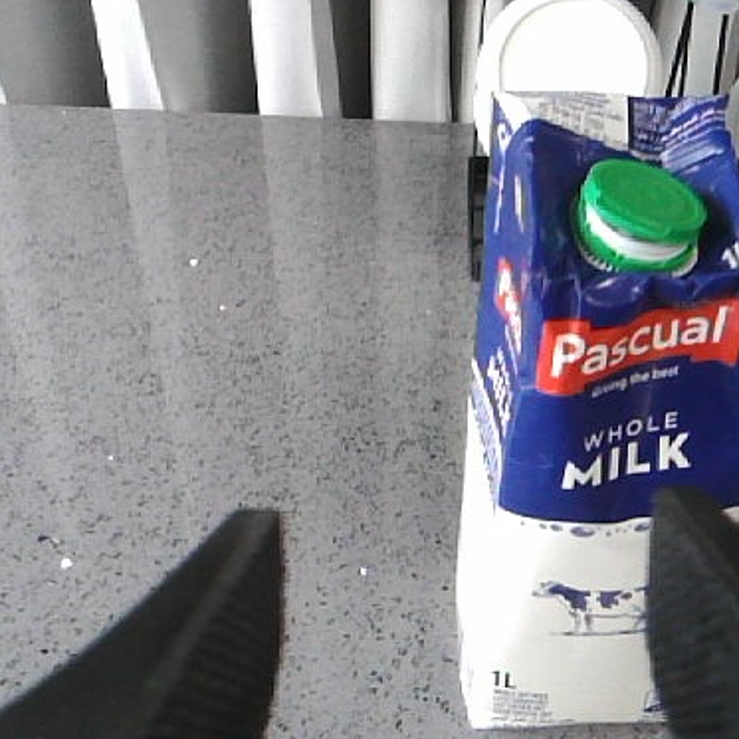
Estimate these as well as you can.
Distance of the green cap from the gripper fingertips? No need to be exact. Write numbers in words.
Twelve centimetres.
